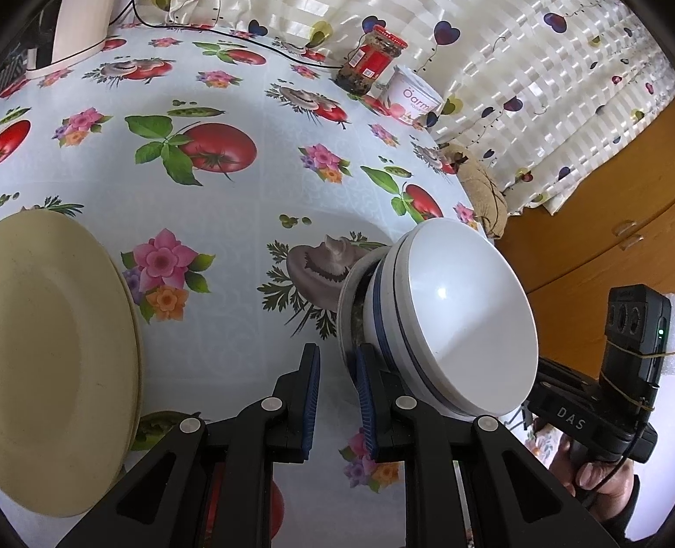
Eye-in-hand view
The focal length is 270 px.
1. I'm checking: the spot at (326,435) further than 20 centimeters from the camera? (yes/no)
no
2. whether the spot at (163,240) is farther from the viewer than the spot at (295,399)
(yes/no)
yes
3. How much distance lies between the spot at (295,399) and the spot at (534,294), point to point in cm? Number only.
104.4
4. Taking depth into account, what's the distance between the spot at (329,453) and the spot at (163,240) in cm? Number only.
16.3
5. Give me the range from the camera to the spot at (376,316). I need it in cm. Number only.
11.6
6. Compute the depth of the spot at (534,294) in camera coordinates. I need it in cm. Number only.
80.6
